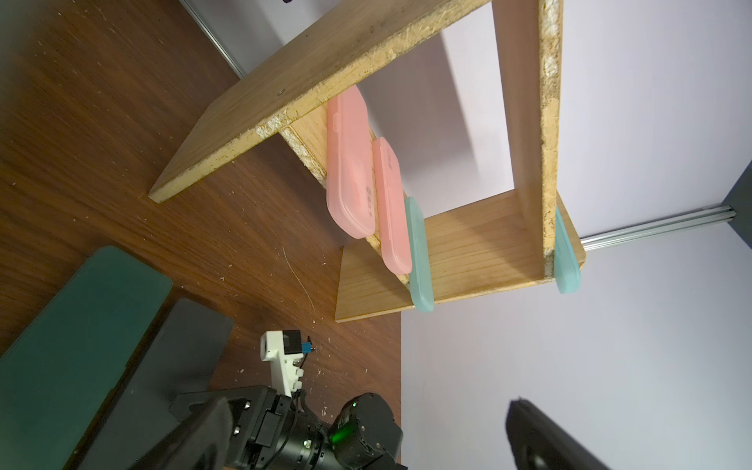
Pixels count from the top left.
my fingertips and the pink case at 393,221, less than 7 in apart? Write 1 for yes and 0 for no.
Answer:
0
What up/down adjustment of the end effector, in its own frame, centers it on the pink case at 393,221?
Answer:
1.7 in down
